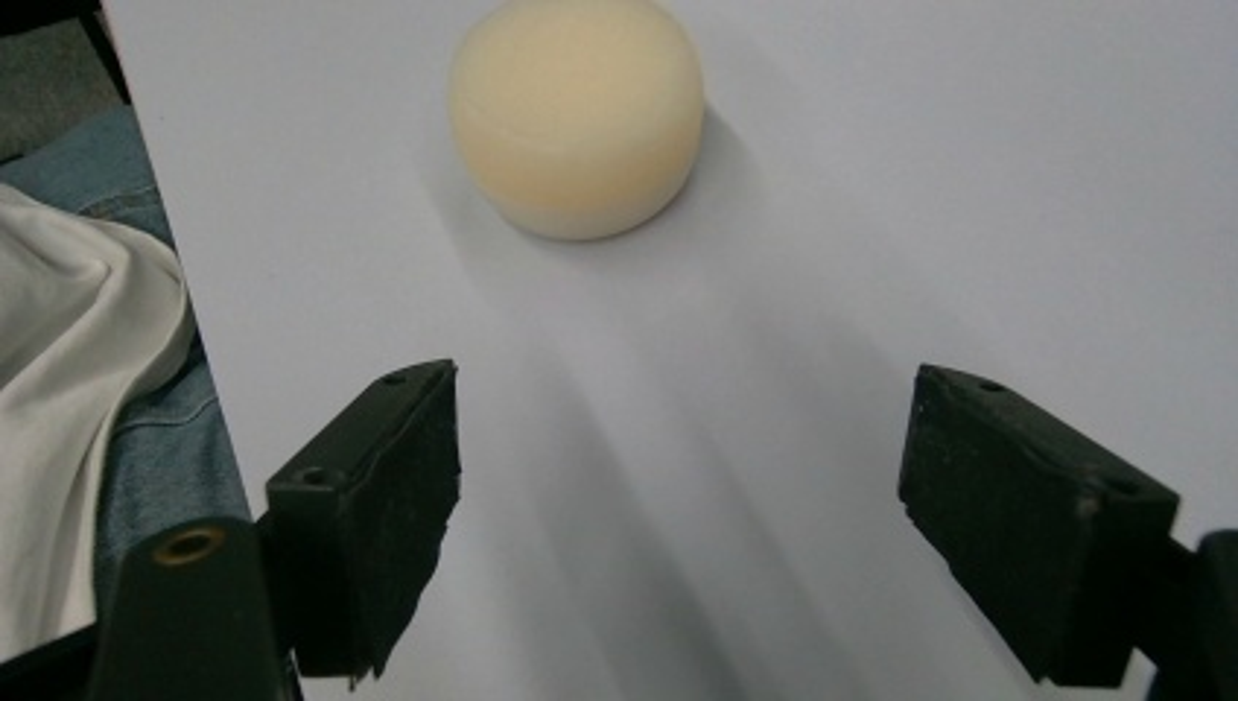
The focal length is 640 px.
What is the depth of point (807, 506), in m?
0.138
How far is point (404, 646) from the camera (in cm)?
13.2
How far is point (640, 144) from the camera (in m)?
0.148
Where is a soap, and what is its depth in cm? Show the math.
Location: (579, 115)
Edges: (451, 121), (702, 121)
Apparent size = 702 - 451 = 251 px
True size ≈ 6.1 cm
Distance from the camera = focal length * true size / apparent size = 640 * 6.1 / 251 = 15.6 cm
